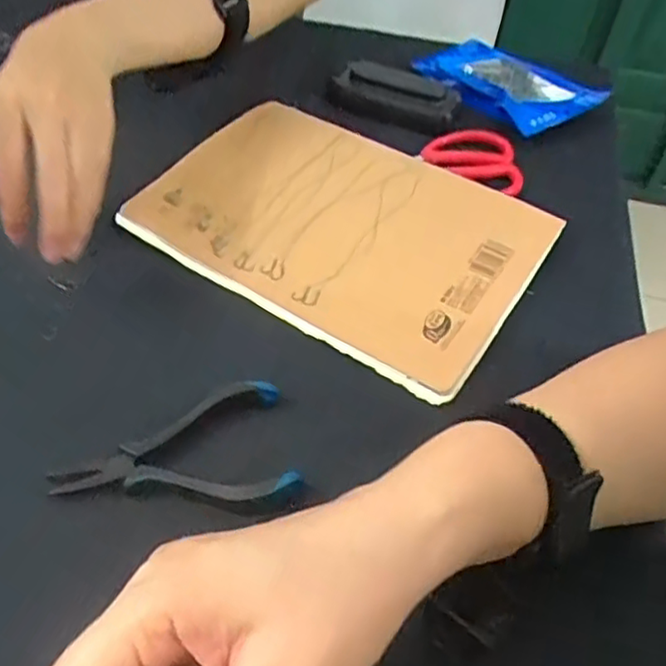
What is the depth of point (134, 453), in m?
0.328
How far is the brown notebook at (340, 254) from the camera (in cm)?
46.0
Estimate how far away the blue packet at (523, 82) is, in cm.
60.4
